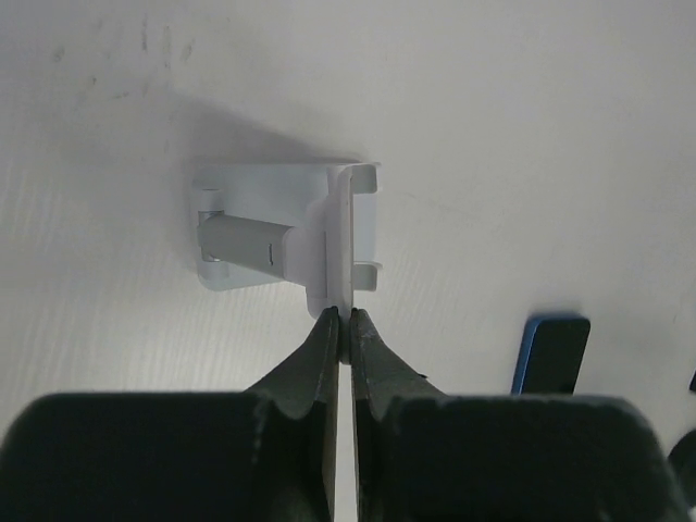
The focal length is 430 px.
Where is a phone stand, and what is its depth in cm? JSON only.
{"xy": [277, 234], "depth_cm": 17.2}
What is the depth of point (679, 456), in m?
0.517
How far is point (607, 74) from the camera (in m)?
0.332
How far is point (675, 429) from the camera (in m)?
0.508
